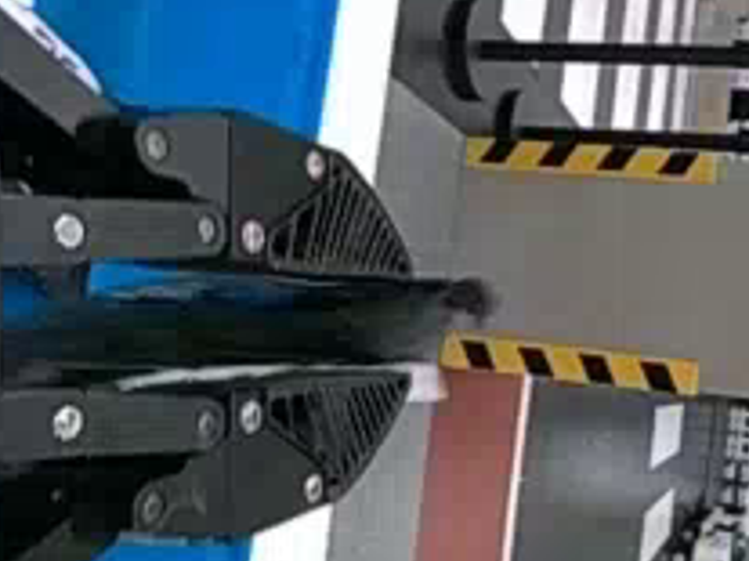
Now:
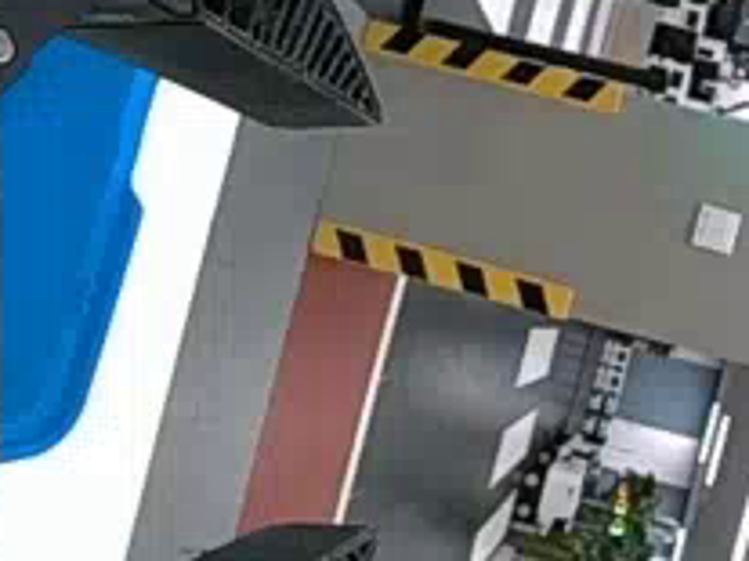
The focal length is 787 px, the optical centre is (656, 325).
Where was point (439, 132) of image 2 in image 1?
[545, 230]
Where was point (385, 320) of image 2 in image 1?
[516, 425]
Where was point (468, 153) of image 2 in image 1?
[575, 246]
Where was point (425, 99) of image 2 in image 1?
[524, 202]
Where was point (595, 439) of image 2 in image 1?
[736, 510]
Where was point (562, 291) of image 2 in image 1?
[687, 367]
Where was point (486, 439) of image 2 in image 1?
[629, 526]
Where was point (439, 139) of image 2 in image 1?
[546, 237]
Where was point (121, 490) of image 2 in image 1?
out of view
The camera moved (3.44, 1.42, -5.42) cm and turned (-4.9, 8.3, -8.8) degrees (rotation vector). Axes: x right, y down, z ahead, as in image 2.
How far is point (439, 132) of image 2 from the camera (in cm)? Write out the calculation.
In image 1: (545, 230)
Lens distortion: small
Without the rotation = (545, 230) rotated by (4.9, -8.3, 8.8) degrees = (445, 131)
Disparity in x = 445 - 439 = 6 px, too small to triangulate
Depth by eye ~ 223.8 cm
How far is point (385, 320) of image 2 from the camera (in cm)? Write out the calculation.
In image 1: (516, 425)
Lens distortion: small
Without the rotation = (516, 425) rotated by (4.9, -8.3, 8.8) degrees = (387, 328)
Disparity in y = 328 - 320 = 8 px, too small to triangulate
Depth by eye ~ 289.4 cm
